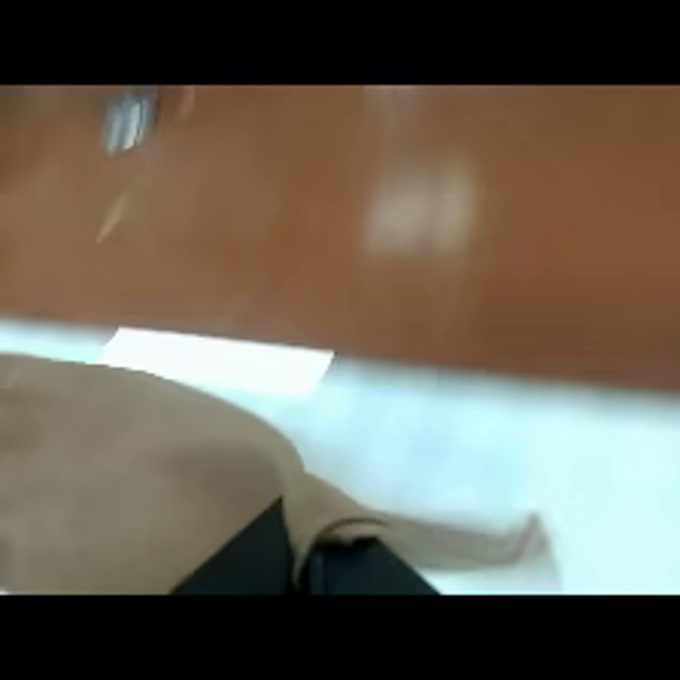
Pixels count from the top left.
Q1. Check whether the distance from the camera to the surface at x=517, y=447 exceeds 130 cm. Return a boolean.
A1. false

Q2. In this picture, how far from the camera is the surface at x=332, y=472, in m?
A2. 0.667 m

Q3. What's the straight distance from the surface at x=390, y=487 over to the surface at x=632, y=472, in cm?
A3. 20.8 cm

